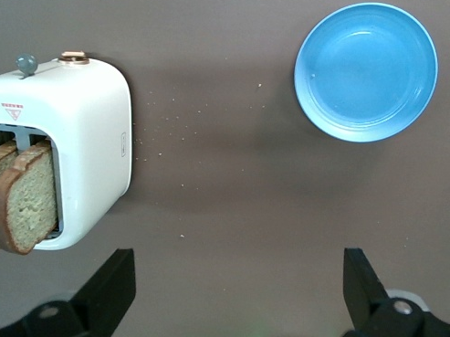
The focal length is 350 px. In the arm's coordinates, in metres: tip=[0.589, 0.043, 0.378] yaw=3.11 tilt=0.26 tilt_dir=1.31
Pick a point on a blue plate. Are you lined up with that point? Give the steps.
Blue plate: pixel (366, 68)
Spot straight below the gripper: (271, 75)
Error right in the image ≈ 0.138 m
Error up in the image ≈ 0.012 m
Image right, in the arm's axes = (cos(yaw), sin(yaw)) = (cos(3.11), sin(3.11)) = (-1.000, 0.032)
Image up, in the arm's axes = (-sin(yaw), cos(yaw)) = (-0.032, -1.000)
Move = error right · image right + error up · image up = 0.138 · (-1.000, 0.032) + 0.012 · (-0.032, -1.000) = (-0.138, -0.008) m
Goal = tip + move = (0.589, 0.043) + (-0.138, -0.008) = (0.451, 0.035) m
Length of the move = √((-0.138)² + (-0.008)²) = 0.138 m
Lined up (within 0.02 m)? 0.138 ≥ 0.02, so no
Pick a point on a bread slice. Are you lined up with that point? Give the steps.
Bread slice: pixel (21, 204)
Spot straight below the gripper: (271, 75)
Error right in the image ≈ -0.258 m
Error up in the image ≈ -0.090 m
Image right, in the arm's axes = (cos(yaw), sin(yaw)) = (cos(3.11), sin(3.11)) = (-1.000, 0.032)
Image up, in the arm's axes = (-sin(yaw), cos(yaw)) = (-0.032, -1.000)
Move = error right · image right + error up · image up = -0.258 · (-1.000, 0.032) + (-0.090) · (-0.032, -1.000) = (0.261, 0.082) m
Goal = tip + move = (0.589, 0.043) + (0.261, 0.082) = (0.850, 0.125) m
Length of the move = √(0.261² + 0.082²) = 0.274 m
Lined up (within 0.02 m)? 0.274 ≥ 0.02, so no
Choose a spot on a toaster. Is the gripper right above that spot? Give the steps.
Toaster: pixel (72, 101)
Spot straight below the gripper: (271, 75)
Error right in the image ≈ -0.221 m
Error up in the image ≈ 0.003 m
Image right, in the arm's axes = (cos(yaw), sin(yaw)) = (cos(3.11), sin(3.11)) = (-1.000, 0.032)
Image up, in the arm's axes = (-sin(yaw), cos(yaw)) = (-0.032, -1.000)
Move = error right · image right + error up · image up = -0.221 · (-1.000, 0.032) + 0.003 · (-0.032, -1.000) = (0.221, -0.010) m
Goal = tip + move = (0.589, 0.043) + (0.221, -0.010) = (0.810, 0.033) m
Length of the move = √(0.221² + (-0.010)²) = 0.221 m
Lined up (within 0.02 m)? 0.221 ≥ 0.02, so no
